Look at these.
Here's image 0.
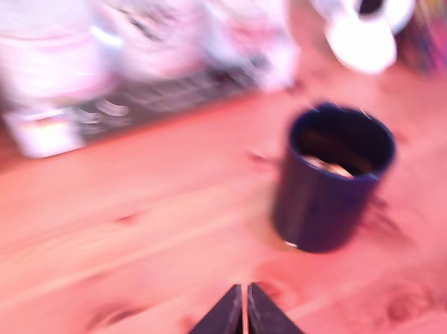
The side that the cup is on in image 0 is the right.
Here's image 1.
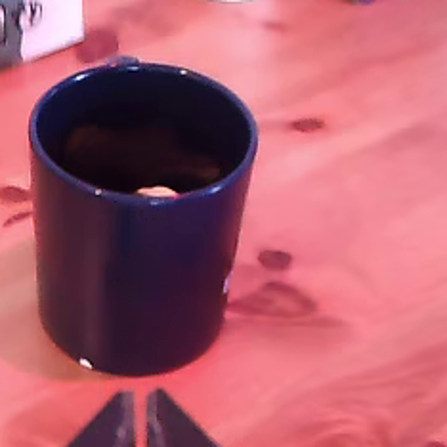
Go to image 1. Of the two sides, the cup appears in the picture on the left.
